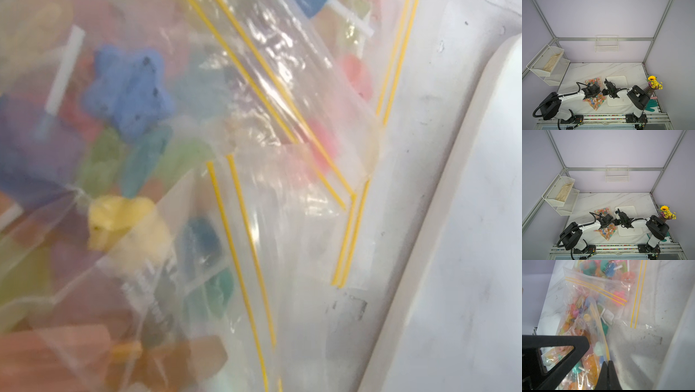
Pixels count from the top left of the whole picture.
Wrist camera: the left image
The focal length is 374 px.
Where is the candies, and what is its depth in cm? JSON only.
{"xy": [129, 94], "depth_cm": 9.5}
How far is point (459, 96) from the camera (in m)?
0.187
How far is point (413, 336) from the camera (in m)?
0.187
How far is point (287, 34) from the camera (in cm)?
11.5
